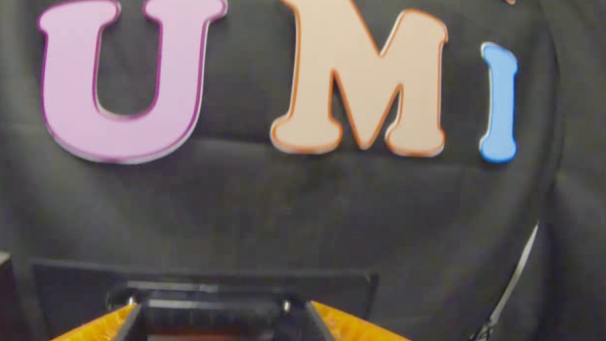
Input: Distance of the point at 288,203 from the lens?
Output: 21.3 inches, roughly.
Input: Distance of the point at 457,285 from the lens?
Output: 27.7 inches, roughly.
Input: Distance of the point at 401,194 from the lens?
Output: 23.8 inches, roughly.
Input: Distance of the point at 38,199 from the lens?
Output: 16.3 inches, roughly.
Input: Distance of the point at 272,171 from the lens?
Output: 20.6 inches, roughly.
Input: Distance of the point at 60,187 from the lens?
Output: 16.8 inches, roughly.
